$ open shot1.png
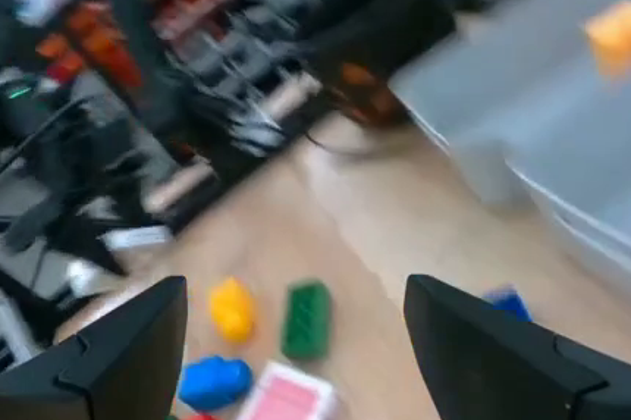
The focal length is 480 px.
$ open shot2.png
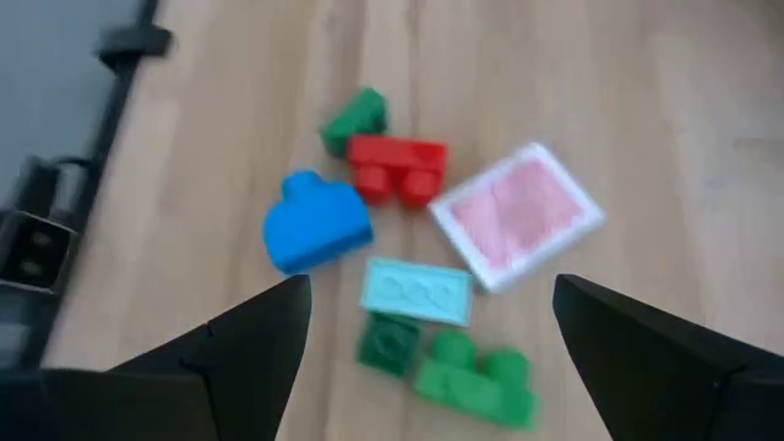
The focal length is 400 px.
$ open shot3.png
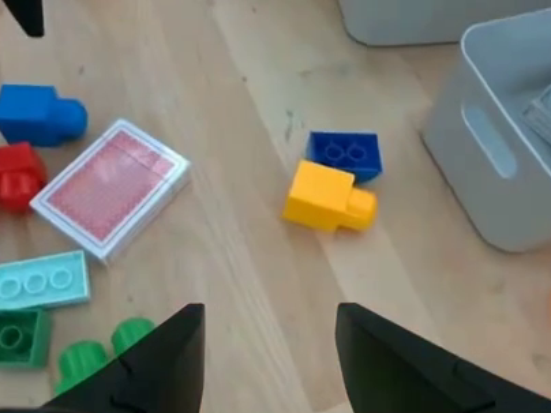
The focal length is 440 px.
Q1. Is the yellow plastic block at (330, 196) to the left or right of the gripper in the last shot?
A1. right

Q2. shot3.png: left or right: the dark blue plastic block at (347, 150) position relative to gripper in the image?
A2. right

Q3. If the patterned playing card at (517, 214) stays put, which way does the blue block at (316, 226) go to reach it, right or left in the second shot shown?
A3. right

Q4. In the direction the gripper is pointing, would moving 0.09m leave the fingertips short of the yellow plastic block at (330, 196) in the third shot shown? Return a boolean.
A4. True

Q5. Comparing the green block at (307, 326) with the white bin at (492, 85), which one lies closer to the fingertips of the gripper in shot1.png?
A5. green block

